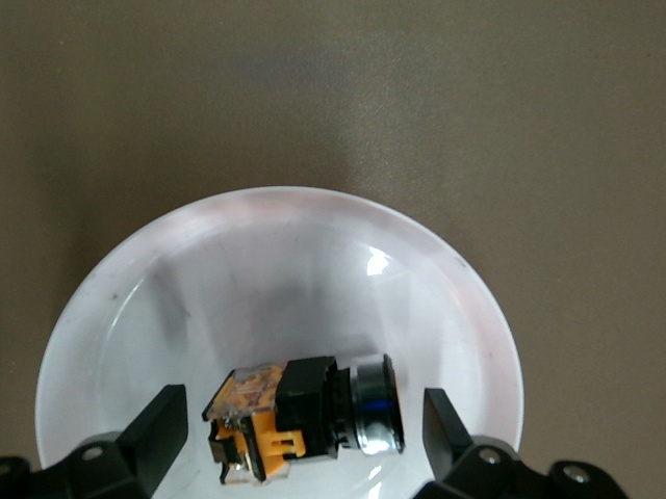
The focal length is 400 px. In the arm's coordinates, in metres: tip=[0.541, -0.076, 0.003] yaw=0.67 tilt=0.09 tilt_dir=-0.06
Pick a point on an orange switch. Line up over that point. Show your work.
Orange switch: pixel (303, 421)
Spot straight below the gripper: (309, 397)
Offset right in the image ≈ -0.002 m
Offset up in the image ≈ 0.009 m (as if seen from straight overhead; perspective puts the point's pixel below the landing spot)
Image right, in the arm's axes = (cos(yaw), sin(yaw)) = (cos(0.67), sin(0.67)) = (0.784, 0.621)
Image up, in the arm's axes = (-sin(yaw), cos(yaw)) = (-0.621, 0.784)
Move = offset right × image right + offset up × image up = -0.002 × (0.784, 0.621) + 0.009 × (-0.621, 0.784) = (-0.007, 0.006) m
Goal = tip + move = (0.541, -0.076) + (-0.007, 0.006) = (0.534, -0.070) m
Distance to move = √((-0.007)² + 0.006²) = 0.009 m
Lined up already (within 0.02 m)? 0.009 < 0.02, so yes
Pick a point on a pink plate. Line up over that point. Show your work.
Pink plate: pixel (282, 239)
Spot straight below the gripper: (309, 397)
Offset right in the image ≈ -0.009 m
Offset up in the image ≈ 0.064 m
Image right, in the arm's axes = (cos(yaw), sin(yaw)) = (cos(0.67), sin(0.67)) = (0.784, 0.621)
Image up, in the arm's axes = (-sin(yaw), cos(yaw)) = (-0.621, 0.784)
Move = offset right × image right + offset up × image up = -0.009 × (0.784, 0.621) + 0.064 × (-0.621, 0.784) = (-0.047, 0.045) m
Goal = tip + move = (0.541, -0.076) + (-0.047, 0.045) = (0.494, -0.031) m
Distance to move = √((-0.047)² + 0.045²) = 0.065 m
Lined up already (within 0.02 m)? 0.065 ≥ 0.02, so no
